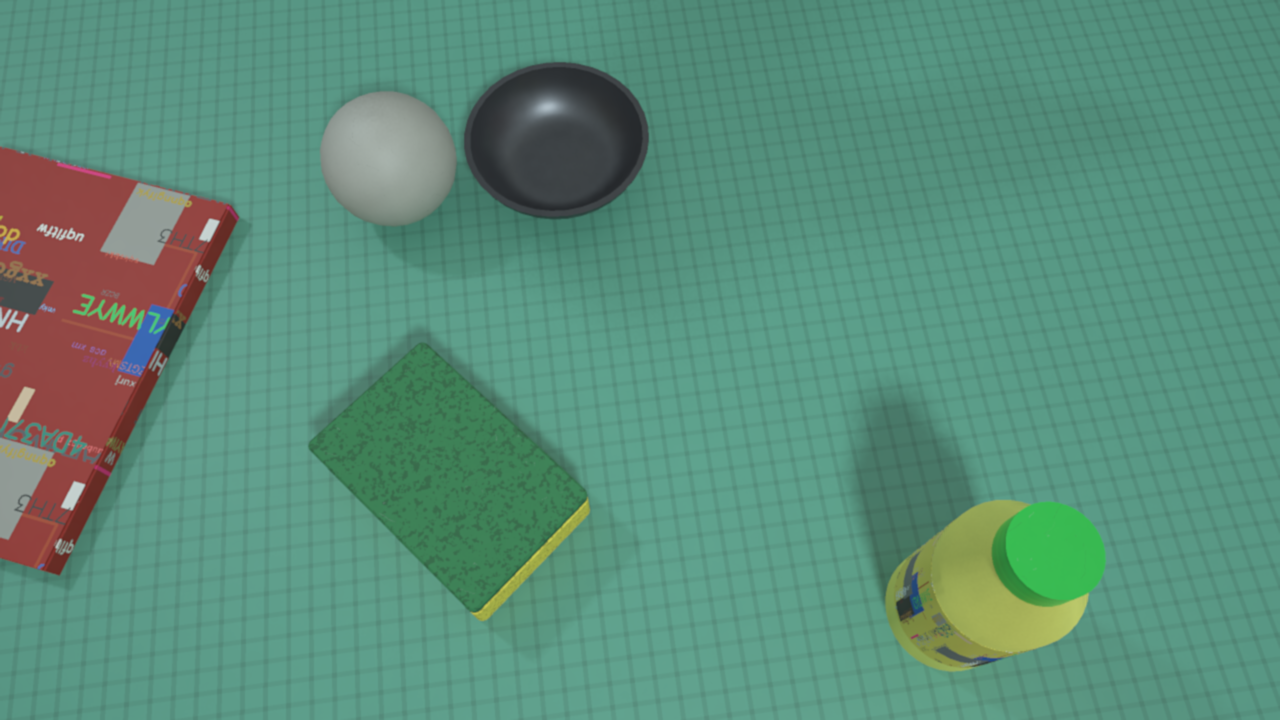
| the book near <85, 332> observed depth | 43.7 cm |
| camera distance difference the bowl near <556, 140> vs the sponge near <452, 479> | 9.2 cm |
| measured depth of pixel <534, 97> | 48.6 cm |
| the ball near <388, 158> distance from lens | 42.2 cm |
